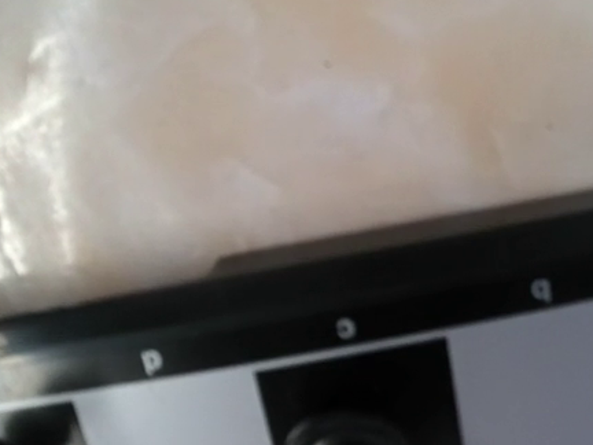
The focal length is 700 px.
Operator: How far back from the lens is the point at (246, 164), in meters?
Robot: 0.121 m
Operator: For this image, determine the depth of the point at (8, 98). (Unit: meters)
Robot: 0.120 m
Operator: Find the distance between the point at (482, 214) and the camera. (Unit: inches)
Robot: 4.6 in
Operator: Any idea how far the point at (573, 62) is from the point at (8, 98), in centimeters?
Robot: 9.9 cm
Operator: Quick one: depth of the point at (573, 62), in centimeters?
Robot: 11.4 cm
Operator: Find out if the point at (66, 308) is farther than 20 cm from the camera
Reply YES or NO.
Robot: NO
